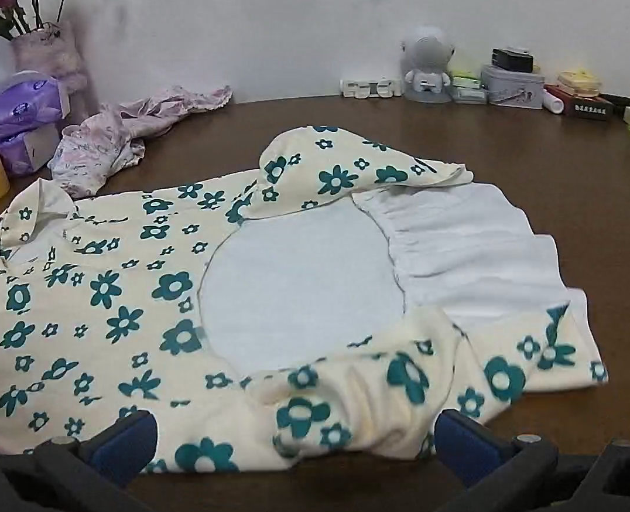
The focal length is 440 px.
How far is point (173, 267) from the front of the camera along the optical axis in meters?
0.32

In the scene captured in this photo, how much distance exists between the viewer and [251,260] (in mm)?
319

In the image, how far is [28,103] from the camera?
54.7 cm

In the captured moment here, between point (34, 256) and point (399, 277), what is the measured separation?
1.101ft

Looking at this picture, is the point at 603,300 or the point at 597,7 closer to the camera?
the point at 603,300

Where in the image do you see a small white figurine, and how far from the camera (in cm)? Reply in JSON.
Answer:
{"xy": [426, 64], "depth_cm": 65.6}

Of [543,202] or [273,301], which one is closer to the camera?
[273,301]

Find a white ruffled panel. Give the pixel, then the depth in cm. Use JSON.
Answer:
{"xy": [467, 257], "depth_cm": 29.1}

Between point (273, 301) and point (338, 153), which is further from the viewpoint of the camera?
point (338, 153)

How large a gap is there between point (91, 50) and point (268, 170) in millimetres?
613

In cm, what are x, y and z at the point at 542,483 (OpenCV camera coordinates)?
(4.7, 4.4, 7.0)

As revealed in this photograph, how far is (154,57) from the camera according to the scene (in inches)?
28.28

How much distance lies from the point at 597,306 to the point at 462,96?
51.2 cm

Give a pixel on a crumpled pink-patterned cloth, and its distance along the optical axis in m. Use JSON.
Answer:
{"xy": [122, 137], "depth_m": 0.531}

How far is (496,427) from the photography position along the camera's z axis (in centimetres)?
18.9

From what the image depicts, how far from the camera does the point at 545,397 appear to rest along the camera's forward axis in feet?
0.66

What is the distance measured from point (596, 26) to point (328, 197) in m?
0.69

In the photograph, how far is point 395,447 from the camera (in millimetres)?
173

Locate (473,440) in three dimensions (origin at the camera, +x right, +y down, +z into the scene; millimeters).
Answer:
(41, 46, 99)

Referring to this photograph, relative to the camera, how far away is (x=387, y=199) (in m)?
0.37
